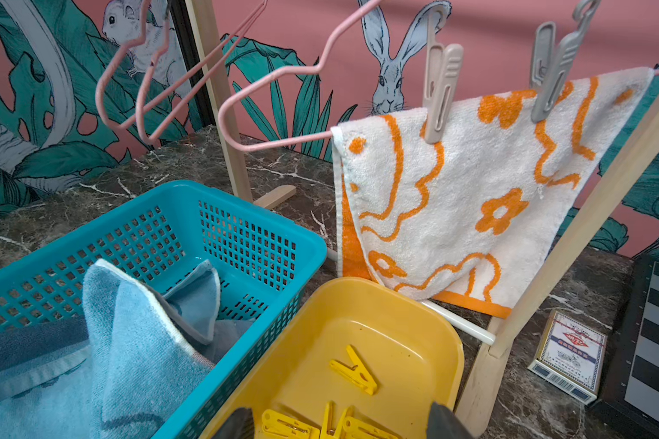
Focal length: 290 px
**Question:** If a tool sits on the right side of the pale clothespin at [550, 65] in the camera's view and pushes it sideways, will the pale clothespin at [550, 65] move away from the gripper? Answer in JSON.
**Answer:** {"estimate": "no"}

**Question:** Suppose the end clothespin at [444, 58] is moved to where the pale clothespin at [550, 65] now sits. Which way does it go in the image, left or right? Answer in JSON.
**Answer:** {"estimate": "right"}

